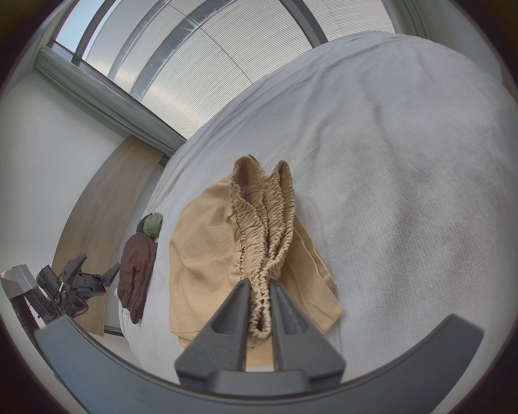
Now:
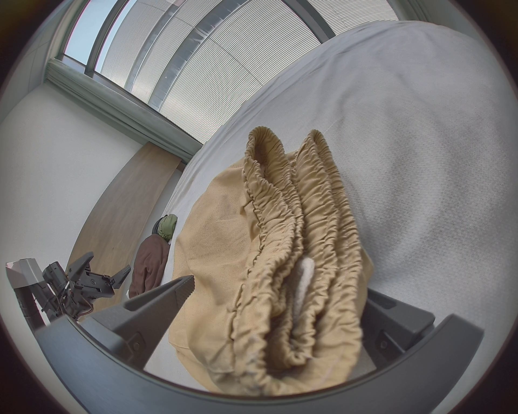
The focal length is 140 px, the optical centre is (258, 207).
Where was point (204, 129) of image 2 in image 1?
[187, 122]
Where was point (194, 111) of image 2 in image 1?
[179, 105]
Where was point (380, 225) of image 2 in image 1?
[332, 239]
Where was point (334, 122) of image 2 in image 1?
[311, 149]
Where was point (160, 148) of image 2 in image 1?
[142, 142]
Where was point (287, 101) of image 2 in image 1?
[273, 113]
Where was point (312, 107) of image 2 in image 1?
[294, 129]
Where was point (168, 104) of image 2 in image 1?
[151, 94]
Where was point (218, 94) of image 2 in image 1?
[205, 90]
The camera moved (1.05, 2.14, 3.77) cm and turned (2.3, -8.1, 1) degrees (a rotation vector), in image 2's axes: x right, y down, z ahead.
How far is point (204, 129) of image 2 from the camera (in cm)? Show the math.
Match in image 1: (187, 122)
Lens distortion: too large to triangulate
Depth ≈ 113.7 cm
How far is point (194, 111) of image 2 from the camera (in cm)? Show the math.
Match in image 1: (179, 105)
Lens distortion: too large to triangulate
Depth ≈ 100.1 cm
